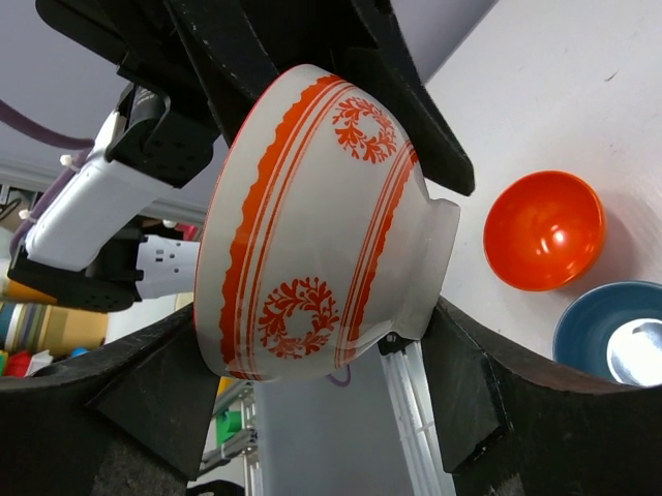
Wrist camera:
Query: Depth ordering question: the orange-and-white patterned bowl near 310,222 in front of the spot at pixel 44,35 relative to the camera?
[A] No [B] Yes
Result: B
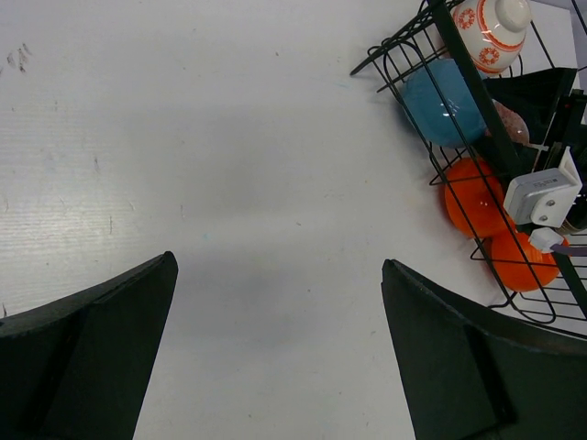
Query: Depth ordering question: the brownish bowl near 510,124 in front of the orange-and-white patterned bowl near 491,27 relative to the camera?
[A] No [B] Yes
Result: B
